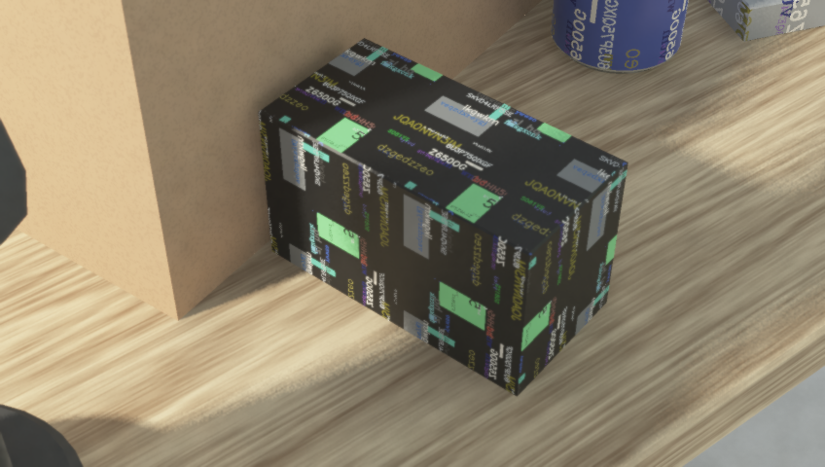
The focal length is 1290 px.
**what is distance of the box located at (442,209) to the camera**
45.4 centimetres.

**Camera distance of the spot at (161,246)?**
49.0 centimetres.

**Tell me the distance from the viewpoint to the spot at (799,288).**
53.2 centimetres.

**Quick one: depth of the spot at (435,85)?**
50.6 centimetres.

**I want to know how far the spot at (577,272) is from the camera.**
48.2 centimetres.

